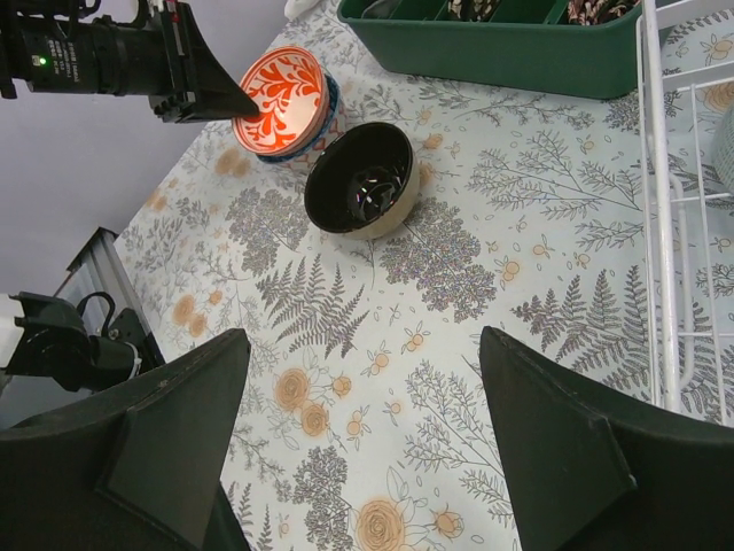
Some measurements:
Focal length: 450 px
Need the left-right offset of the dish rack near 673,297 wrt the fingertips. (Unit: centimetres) It comes to 11 cm right.
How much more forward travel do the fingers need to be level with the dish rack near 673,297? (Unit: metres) I'd say 0.02 m.
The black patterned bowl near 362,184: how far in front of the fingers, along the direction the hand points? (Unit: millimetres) 278 mm from the fingertips.
